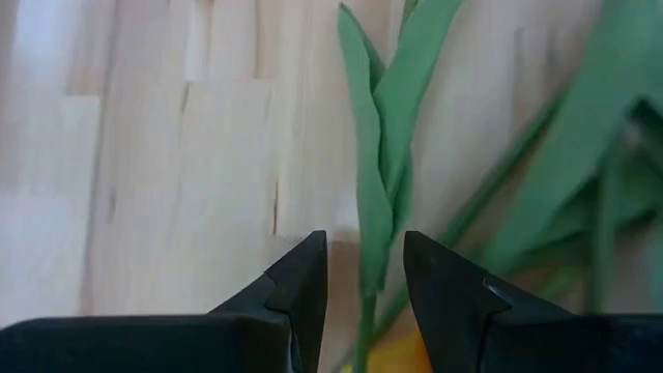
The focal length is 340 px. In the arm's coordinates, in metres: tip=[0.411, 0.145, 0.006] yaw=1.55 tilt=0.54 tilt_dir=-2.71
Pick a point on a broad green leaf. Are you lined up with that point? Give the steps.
Broad green leaf: pixel (602, 97)
Going straight down, the gripper lands at: (369, 247)
Offset right in the image: about 0.071 m
Offset up in the image: about 0.043 m
Image right, in the arm's axes = (cos(yaw), sin(yaw)) = (cos(1.55), sin(1.55)) = (0.021, 1.000)
Image up, in the arm's axes = (-sin(yaw), cos(yaw)) = (-1.000, 0.021)
Move = offset right * image right + offset up * image up = 0.071 * (0.021, 1.000) + 0.043 * (-1.000, 0.021) = (-0.042, 0.072) m
New position = tip + move = (0.411, 0.145) + (-0.042, 0.072) = (0.369, 0.217) m
Length of the move = sqrt((-0.042)^2 + 0.072^2) = 0.083 m
Lined up (within 0.02 m)? 0.083 >= 0.02, so no
